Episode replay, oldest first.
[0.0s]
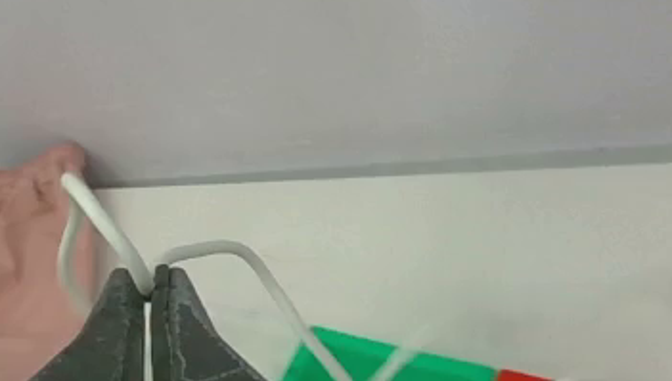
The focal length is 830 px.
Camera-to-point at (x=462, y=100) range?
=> Close to 68.5 cm.
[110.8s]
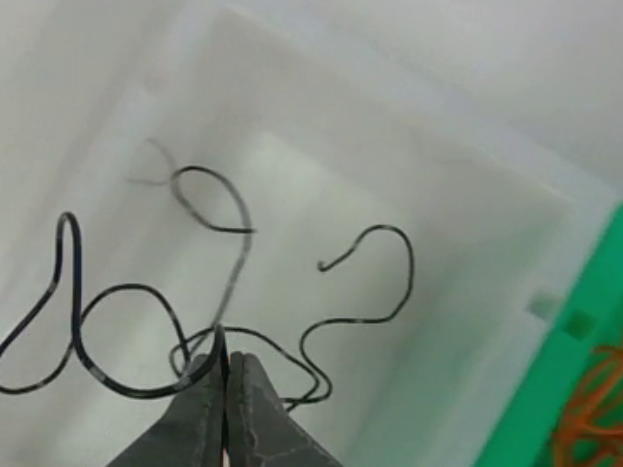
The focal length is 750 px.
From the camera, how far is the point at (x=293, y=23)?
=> That's 19.3 cm.
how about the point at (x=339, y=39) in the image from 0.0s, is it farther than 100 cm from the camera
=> no
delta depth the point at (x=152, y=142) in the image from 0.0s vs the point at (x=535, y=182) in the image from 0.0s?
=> About 15.1 cm.
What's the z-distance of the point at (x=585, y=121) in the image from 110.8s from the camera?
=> 28.2 cm or so.
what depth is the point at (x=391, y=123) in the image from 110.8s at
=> Roughly 20.3 cm.
